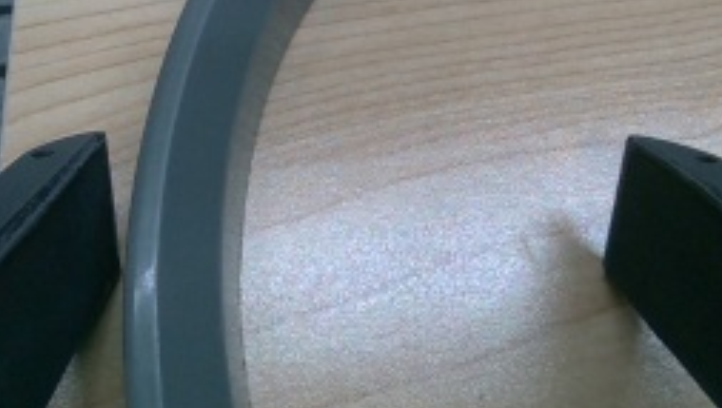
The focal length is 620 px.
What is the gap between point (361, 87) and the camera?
0.118 m

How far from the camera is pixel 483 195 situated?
0.366ft

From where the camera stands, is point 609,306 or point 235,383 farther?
point 609,306

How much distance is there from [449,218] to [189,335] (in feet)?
0.169

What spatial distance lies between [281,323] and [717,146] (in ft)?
0.282

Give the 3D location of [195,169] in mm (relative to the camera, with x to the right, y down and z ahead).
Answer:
(-23, -5, 83)

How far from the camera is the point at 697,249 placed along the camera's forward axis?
79 mm

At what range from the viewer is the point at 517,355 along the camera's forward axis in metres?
0.102

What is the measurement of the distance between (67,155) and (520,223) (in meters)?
0.074

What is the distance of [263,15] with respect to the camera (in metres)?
0.094

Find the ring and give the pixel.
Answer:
(195, 161)

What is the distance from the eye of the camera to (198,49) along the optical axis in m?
0.087

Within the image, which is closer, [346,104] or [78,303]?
[78,303]

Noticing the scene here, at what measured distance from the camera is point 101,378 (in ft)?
0.295

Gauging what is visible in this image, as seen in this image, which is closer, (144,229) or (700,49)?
(144,229)

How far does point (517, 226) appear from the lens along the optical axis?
0.110m

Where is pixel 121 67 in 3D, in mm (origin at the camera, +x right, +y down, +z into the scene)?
(-47, -27, 115)

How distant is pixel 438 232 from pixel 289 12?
0.156 feet
